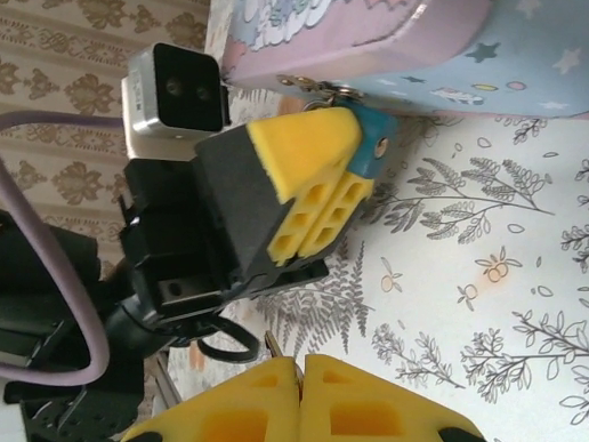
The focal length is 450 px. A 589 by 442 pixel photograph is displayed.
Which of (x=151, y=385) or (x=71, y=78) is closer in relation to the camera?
(x=71, y=78)

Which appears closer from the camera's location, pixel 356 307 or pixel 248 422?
pixel 248 422

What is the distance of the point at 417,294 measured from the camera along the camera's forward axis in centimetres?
19.8

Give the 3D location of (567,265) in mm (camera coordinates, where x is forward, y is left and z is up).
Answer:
(138, -85, -14)

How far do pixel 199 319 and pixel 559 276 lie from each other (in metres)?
0.165

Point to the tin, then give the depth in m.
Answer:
(473, 27), 0.089 m

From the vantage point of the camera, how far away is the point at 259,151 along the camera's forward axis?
0.535ft

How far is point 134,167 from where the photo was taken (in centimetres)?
18.4

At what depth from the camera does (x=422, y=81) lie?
0.125m

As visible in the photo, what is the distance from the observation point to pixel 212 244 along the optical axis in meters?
0.191

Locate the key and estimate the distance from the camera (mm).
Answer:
[273, 344], 325 mm

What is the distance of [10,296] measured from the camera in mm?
204

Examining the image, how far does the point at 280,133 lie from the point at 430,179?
0.249 ft

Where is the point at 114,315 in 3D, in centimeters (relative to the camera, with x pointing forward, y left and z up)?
(23.3, 9.4, -4.9)

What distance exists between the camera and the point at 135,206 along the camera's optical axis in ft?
0.606

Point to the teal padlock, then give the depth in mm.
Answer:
[372,139], 160 mm

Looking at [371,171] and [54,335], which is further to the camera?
[54,335]

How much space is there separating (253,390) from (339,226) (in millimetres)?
127

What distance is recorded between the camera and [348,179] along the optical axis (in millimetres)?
172

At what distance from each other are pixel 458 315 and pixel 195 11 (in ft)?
2.454
